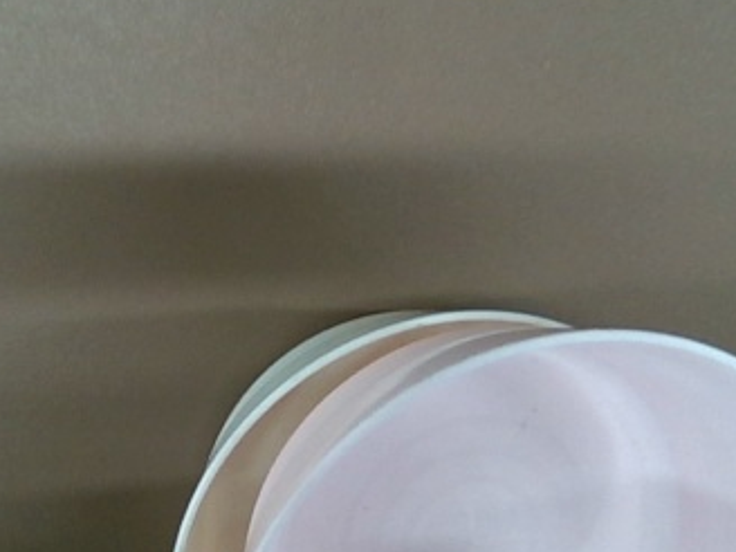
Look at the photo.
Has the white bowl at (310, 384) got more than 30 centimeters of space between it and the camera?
no

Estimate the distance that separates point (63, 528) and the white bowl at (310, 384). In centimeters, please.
It's about 7 centimeters.

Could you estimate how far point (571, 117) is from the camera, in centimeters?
Roughly 22 centimeters.

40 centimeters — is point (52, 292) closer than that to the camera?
yes

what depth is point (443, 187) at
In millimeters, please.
It's about 216 millimeters away.

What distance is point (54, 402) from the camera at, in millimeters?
Approximately 200 millimeters.

